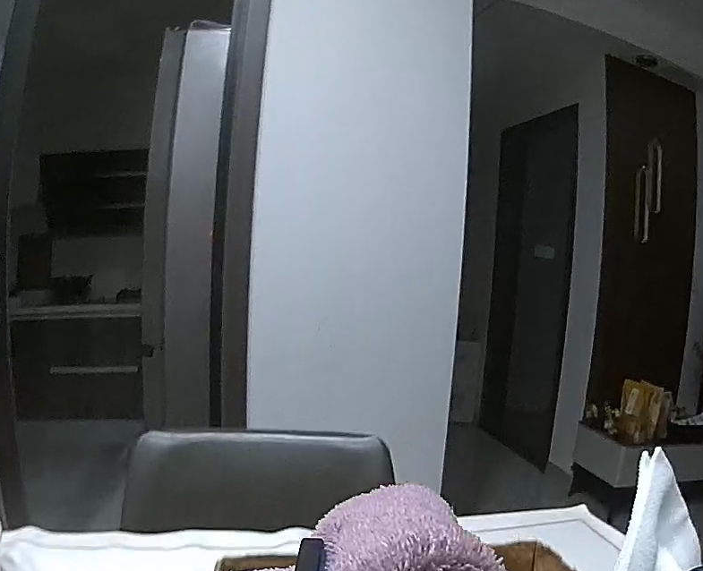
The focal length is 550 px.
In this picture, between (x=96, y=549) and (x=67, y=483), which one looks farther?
(x=67, y=483)

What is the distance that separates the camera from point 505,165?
3702mm

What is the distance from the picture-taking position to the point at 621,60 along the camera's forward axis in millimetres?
2572

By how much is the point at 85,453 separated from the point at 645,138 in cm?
344.5

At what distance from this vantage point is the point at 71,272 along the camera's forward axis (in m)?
3.37

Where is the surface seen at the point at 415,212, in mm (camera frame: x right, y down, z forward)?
(180, -211, 1554)

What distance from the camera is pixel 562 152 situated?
3.03 m

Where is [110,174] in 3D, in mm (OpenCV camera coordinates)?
(-1556, -793, 3351)

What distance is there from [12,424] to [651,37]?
3.19m

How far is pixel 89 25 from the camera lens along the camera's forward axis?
282.0 cm

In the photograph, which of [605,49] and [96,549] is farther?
[605,49]

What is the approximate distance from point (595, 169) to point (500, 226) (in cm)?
110.6

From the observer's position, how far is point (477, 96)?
3.71 metres

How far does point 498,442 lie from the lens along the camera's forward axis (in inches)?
136.33

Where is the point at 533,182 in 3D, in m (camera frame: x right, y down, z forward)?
(1.141, -0.700, 3.368)

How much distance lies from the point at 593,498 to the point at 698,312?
125.0cm

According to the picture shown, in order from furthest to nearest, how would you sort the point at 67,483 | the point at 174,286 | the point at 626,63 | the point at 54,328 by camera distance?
1. the point at 54,328
2. the point at 626,63
3. the point at 67,483
4. the point at 174,286

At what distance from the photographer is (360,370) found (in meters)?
1.54

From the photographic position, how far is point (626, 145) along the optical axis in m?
2.57

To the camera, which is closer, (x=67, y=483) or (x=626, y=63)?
(x=67, y=483)

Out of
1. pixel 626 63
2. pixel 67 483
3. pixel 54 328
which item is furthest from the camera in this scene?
pixel 54 328

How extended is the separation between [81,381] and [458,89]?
9.066 ft

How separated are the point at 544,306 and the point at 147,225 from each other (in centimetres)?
234.8
